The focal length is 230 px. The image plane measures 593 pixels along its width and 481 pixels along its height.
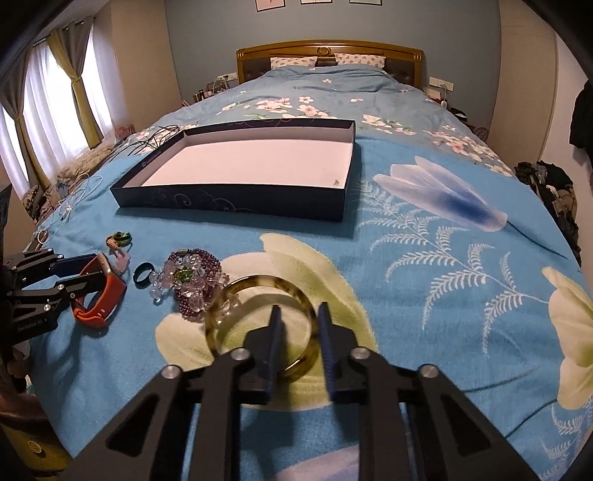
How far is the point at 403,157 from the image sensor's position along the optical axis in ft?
0.829

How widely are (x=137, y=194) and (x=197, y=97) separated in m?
2.495

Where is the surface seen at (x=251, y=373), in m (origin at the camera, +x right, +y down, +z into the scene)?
(-0.016, 0.041, 0.071)

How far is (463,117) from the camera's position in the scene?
136.0cm

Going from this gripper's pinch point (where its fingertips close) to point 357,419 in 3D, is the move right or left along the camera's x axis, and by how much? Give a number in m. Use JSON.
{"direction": "right", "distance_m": 0.028}

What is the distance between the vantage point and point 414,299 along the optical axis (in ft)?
0.420

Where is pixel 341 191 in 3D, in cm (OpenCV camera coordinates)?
(3.1, -4.7, 15.8)

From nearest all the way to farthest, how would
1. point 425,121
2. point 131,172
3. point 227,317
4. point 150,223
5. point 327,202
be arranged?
point 227,317
point 327,202
point 150,223
point 131,172
point 425,121

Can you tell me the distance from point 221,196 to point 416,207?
177 millimetres

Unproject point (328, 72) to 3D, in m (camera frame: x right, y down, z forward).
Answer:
(0.247, -1.476, 1.367)

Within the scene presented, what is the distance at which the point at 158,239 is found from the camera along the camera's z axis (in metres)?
0.185

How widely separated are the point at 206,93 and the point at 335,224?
2.639 m

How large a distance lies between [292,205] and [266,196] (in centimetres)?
2.2

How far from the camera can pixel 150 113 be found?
5.894ft

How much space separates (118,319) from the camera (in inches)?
5.16

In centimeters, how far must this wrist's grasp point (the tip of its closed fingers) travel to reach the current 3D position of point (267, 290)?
2.8

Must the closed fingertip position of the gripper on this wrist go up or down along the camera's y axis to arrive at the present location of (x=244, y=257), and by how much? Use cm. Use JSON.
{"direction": "up", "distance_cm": 3.6}

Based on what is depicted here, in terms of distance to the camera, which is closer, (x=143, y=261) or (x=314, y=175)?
(x=143, y=261)

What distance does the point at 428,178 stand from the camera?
22.1 cm

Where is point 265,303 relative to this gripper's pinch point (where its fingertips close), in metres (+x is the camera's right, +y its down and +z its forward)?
(-0.021, -0.008, 0.007)

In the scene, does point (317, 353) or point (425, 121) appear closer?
point (317, 353)

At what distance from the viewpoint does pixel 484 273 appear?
0.134 m

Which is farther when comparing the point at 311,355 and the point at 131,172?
the point at 131,172

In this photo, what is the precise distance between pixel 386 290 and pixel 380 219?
2.75 inches

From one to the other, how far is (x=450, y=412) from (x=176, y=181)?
328 mm

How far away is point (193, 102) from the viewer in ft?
7.064

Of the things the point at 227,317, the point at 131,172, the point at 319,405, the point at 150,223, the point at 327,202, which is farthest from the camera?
the point at 131,172
